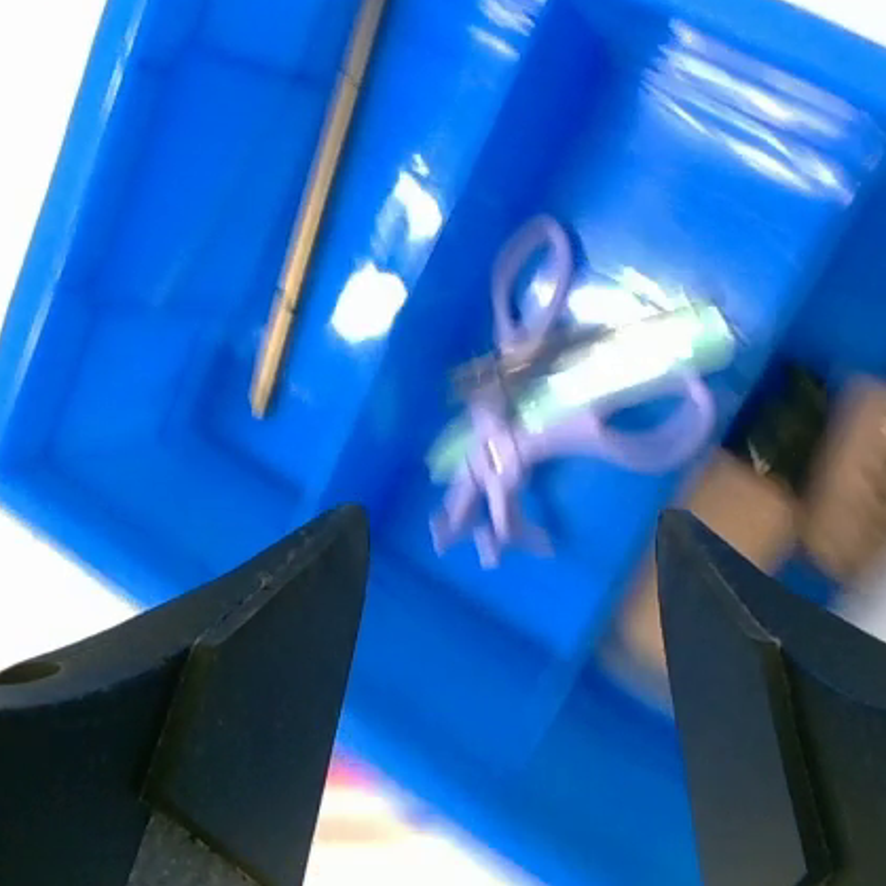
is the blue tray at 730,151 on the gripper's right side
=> yes
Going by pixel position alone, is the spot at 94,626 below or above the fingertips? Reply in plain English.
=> The spot at 94,626 appears below the fingertips in the image.
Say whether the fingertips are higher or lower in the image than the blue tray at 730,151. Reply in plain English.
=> In the image, the fingertips appear lower than the blue tray at 730,151.
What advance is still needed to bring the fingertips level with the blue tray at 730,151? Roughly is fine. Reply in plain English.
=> Ignoring sideways offset, the blue tray at 730,151 is ahead of the fingertips along the gripper's pointing direction by 5 inches.
